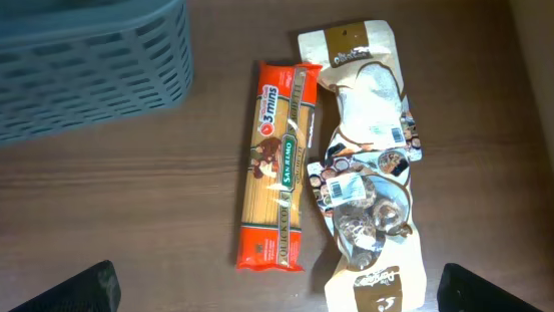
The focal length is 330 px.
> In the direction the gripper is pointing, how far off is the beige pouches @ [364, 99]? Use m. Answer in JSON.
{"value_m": 0.411}
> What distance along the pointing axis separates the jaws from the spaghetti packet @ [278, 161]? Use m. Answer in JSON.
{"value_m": 0.333}
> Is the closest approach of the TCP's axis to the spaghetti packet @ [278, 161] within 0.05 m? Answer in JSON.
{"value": false}
